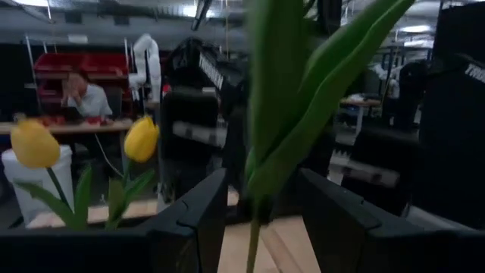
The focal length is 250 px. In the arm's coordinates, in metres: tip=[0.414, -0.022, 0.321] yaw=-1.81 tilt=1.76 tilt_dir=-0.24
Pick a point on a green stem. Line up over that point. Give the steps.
Green stem: pixel (255, 222)
Where the gripper would land: (266, 206)
Error right in the picture ≈ -0.006 m
Error up in the picture ≈ 0.002 m
Picture right, in the arm's axes = (cos(yaw), sin(yaw)) = (cos(-1.81), sin(-1.81)) = (-0.237, -0.972)
Picture up, in the arm's axes = (-sin(yaw), cos(yaw)) = (0.972, -0.237)
Move = error right × picture right + error up × picture up = -0.006 × (-0.237, -0.972) + 0.002 × (0.972, -0.237) = (0.003, 0.005) m
Target = tip + move = (0.414, -0.022) + (0.003, 0.005) = (0.417, -0.017) m
Distance to move = √(0.003² + 0.005²) = 0.006 m
Lined up to begin with (within 0.02 m)? 0.006 < 0.02, so yes
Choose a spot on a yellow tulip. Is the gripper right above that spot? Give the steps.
Yellow tulip: pixel (35, 148)
Where the gripper would land: (266, 206)
Error right in the picture ≈ -0.209 m
Error up in the picture ≈ 0.121 m
Picture right, in the arm's axes = (cos(yaw), sin(yaw)) = (cos(-1.81), sin(-1.81)) = (-0.237, -0.972)
Picture up, in the arm's axes = (-sin(yaw), cos(yaw)) = (0.972, -0.237)
Move = error right × picture right + error up × picture up = -0.209 × (-0.237, -0.972) + 0.121 × (0.972, -0.237) = (0.167, 0.174) m
Target = tip + move = (0.414, -0.022) + (0.167, 0.174) = (0.581, 0.152) m
Distance to move = √(0.167² + 0.174²) = 0.241 m
Lined up (within 0.02 m)? 0.241 ≥ 0.02, so no
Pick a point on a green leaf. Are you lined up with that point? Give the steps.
Green leaf: pixel (83, 189)
Where the gripper would land: (266, 206)
Error right in the picture ≈ -0.193 m
Error up in the picture ≈ 0.158 m
Picture right, in the arm's axes = (cos(yaw), sin(yaw)) = (cos(-1.81), sin(-1.81)) = (-0.237, -0.972)
Picture up, in the arm's axes = (-sin(yaw), cos(yaw)) = (0.972, -0.237)
Move = error right × picture right + error up × picture up = -0.193 × (-0.237, -0.972) + 0.158 × (0.972, -0.237) = (0.199, 0.150) m
Target = tip + move = (0.414, -0.022) + (0.199, 0.150) = (0.613, 0.128) m
Distance to move = √(0.199² + 0.150²) = 0.249 m
Lined up (within 0.02 m)? 0.249 ≥ 0.02, so no
